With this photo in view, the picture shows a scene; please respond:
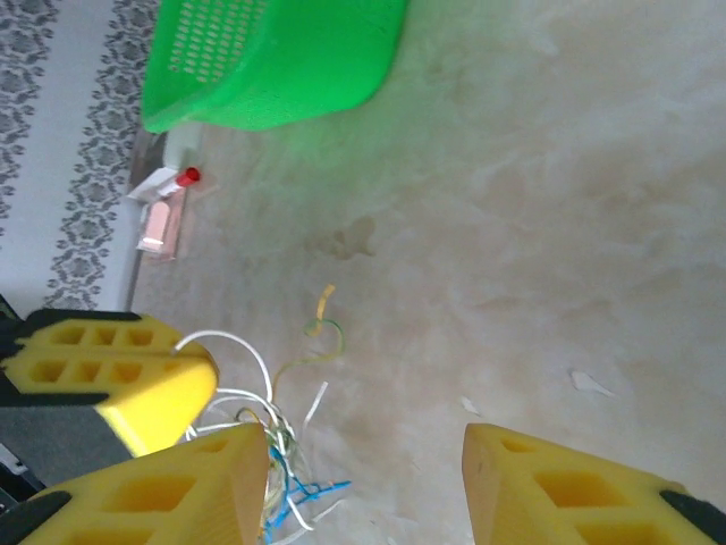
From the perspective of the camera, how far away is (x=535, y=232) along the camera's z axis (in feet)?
0.61

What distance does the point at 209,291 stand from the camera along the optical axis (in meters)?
0.45

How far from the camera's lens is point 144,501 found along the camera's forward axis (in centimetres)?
7.1

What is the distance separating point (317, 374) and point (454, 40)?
213 mm

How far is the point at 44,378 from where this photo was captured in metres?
0.15

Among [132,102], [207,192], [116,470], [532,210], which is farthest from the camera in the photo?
[132,102]

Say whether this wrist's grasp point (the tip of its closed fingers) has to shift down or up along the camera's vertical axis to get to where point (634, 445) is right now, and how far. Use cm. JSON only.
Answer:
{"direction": "down", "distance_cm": 2.0}

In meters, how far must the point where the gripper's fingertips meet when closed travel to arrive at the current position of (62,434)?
0.10

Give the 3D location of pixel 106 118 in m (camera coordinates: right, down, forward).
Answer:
(-0.405, -0.250, 0.696)

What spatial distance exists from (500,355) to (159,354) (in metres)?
0.14

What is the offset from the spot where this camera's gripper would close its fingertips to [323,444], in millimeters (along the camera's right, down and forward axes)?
(-24, 65, 173)

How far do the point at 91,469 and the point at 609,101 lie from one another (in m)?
0.23

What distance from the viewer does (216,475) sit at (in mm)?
69

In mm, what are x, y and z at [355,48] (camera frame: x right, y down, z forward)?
(-4, -132, 256)

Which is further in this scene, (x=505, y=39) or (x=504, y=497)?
(x=505, y=39)

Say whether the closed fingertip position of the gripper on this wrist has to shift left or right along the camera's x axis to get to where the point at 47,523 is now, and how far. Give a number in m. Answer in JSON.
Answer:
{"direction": "left", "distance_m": 0.041}

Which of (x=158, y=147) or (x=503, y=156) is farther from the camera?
(x=158, y=147)

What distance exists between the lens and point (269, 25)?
0.672 ft

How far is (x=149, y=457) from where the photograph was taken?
0.07 metres

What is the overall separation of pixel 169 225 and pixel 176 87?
0.728 ft

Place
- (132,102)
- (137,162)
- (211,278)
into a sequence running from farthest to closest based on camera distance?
1. (132,102)
2. (137,162)
3. (211,278)

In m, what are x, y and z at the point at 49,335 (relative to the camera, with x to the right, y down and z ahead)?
(-0.114, 0.021, 0.161)

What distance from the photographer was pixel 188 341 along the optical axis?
172 millimetres

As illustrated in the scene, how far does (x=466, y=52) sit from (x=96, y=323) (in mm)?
220

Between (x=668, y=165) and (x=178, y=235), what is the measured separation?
523mm

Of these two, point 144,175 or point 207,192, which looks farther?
point 144,175

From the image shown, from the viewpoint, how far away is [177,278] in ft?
1.73
